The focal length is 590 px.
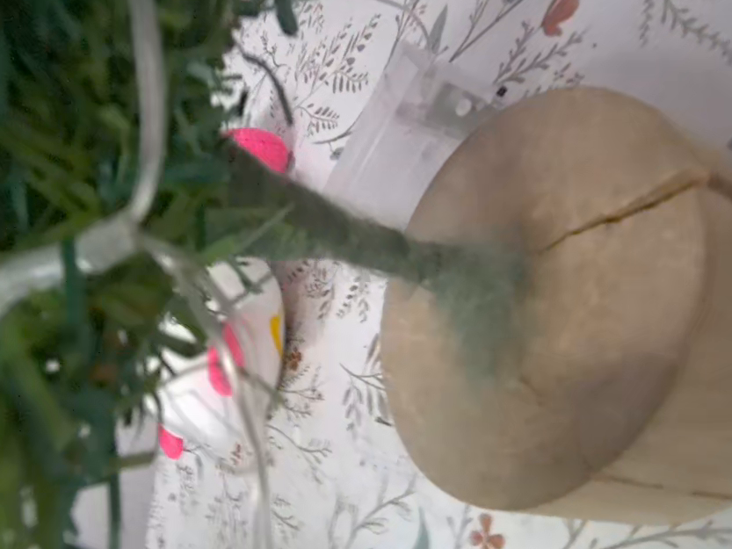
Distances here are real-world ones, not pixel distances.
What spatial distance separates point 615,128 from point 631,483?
0.068 meters

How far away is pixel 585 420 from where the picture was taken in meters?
0.123

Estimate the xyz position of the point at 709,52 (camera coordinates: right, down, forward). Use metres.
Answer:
(0.089, -0.054, 0.180)

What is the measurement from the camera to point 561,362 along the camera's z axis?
131mm

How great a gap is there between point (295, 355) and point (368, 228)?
0.216 metres

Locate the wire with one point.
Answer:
[145,46]

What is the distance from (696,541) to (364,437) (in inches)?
5.63

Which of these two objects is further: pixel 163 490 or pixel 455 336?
pixel 163 490

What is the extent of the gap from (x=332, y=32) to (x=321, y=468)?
0.261 meters

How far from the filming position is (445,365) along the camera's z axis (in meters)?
0.157

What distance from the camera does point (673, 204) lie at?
123 millimetres

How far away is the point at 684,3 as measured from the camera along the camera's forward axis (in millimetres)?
190

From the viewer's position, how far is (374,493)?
0.824 ft

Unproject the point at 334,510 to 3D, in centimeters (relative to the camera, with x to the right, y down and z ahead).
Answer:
(-1.6, 10.5, 27.3)

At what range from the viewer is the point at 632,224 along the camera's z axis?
0.128 metres

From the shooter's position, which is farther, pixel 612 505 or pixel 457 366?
pixel 457 366

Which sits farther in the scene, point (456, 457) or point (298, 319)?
point (298, 319)

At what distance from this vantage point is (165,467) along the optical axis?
506 mm
